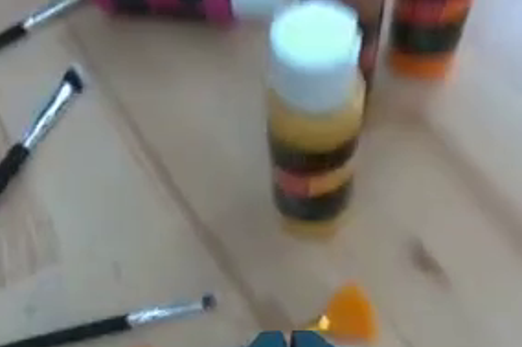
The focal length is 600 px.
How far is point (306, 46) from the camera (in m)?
0.17
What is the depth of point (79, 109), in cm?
30.2
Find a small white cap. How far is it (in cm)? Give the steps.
Position in the image: (313, 28)
Edge pixels: (271, 54), (358, 57)
Size in the image = √((358 - 271)² + (57 - 54)²) = 87 px
True size ≈ 2.5 cm
Distance = focal length · true size / size in the image = 600 · 2.5 / 87 = 17.2 cm
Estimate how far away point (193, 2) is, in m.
0.30
